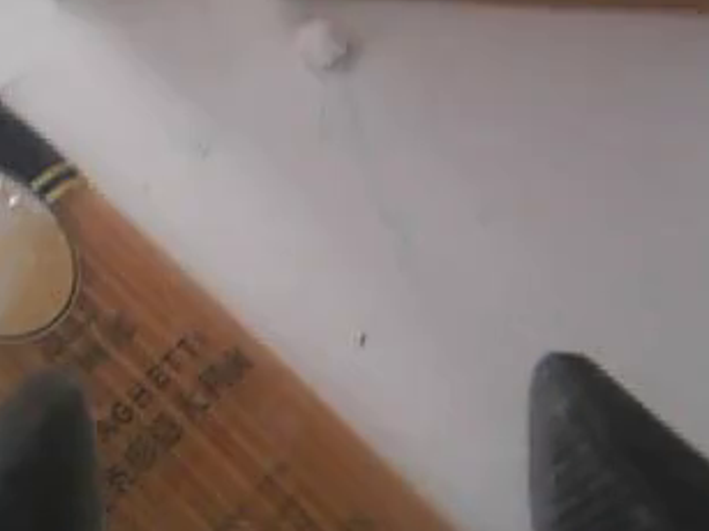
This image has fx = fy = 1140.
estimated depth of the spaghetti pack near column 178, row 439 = 37 cm.
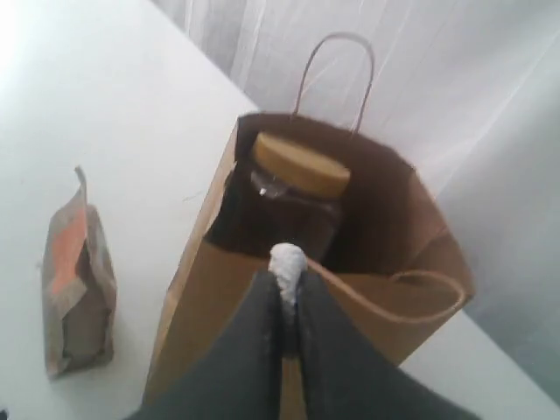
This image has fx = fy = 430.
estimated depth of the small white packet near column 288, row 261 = 11 cm.
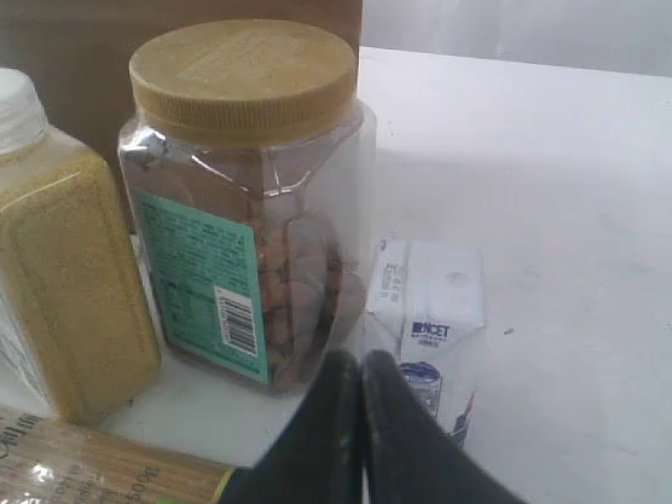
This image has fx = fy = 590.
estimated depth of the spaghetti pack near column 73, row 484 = 25 cm.
